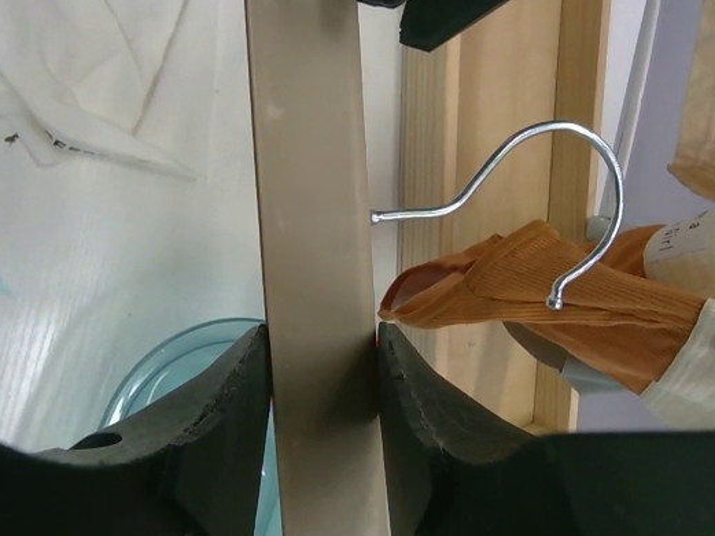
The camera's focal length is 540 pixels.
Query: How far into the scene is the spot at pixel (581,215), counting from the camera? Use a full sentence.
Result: The spot at pixel (581,215) appears at a camera distance of 587 millimeters.
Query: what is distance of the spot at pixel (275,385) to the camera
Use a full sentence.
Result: In camera coordinates, the spot at pixel (275,385) has a depth of 130 millimeters.
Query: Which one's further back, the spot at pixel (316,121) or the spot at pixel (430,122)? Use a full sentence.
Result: Of the spot at pixel (316,121) and the spot at pixel (430,122), the more distant from the viewpoint is the spot at pixel (430,122).
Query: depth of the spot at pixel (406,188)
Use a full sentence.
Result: The distance from the camera to the spot at pixel (406,188) comes out to 472 millimeters.
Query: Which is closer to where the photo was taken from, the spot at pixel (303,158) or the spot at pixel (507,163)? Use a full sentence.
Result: Checking the spot at pixel (303,158) against the spot at pixel (507,163), the one with less depth is the spot at pixel (303,158).
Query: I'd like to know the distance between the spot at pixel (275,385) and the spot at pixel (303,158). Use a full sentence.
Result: The distance separating the spot at pixel (275,385) and the spot at pixel (303,158) is roughly 55 millimeters.
